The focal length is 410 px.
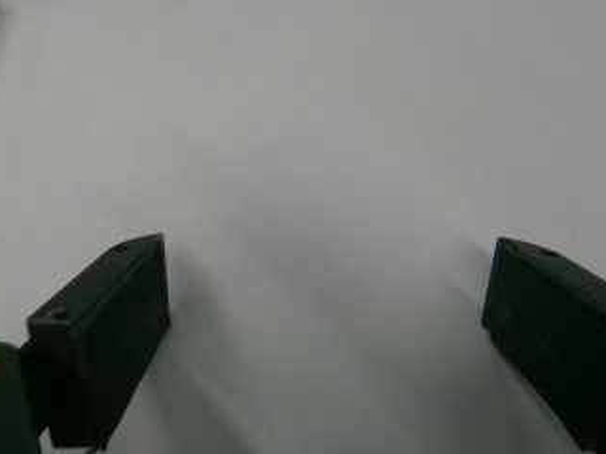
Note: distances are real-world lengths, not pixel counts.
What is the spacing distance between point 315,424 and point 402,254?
0.05 metres

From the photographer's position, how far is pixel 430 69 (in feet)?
0.48

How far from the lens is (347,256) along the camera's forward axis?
0.11 metres

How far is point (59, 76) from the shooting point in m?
0.14

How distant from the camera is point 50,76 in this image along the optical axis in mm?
139

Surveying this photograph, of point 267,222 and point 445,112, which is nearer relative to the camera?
point 267,222

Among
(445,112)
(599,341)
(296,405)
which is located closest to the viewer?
(599,341)

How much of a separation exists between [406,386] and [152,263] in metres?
0.06

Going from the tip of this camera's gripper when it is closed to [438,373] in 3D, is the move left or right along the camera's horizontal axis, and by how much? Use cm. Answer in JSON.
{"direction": "right", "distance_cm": 2.7}

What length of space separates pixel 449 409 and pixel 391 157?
0.231 feet

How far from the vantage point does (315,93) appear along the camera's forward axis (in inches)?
5.46

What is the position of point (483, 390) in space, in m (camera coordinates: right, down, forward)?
(0.041, 0.037, 0.096)

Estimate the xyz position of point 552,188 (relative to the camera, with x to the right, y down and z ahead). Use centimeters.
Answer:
(7.3, -1.1, 12.3)

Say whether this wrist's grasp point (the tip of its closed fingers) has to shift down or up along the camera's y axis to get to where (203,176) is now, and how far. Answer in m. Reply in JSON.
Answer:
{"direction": "up", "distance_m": 0.021}

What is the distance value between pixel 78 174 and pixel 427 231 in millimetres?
102

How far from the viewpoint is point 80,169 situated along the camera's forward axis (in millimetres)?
120

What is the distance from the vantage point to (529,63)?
15.0 cm

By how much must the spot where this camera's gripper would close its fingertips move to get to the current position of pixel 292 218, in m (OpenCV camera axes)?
(-0.007, -0.009, 0.002)

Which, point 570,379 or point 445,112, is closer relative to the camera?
point 570,379

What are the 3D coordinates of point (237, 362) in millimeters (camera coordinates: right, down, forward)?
(-15, 32, 96)

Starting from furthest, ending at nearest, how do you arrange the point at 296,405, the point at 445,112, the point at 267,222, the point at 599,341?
1. the point at 445,112
2. the point at 267,222
3. the point at 296,405
4. the point at 599,341

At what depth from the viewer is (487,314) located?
0.322ft

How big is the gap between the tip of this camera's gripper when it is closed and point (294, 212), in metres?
0.01

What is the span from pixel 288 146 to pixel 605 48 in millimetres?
125

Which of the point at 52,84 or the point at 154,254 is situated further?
the point at 52,84

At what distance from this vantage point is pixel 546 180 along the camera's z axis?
12.5 cm

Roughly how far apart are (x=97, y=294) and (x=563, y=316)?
7.6cm
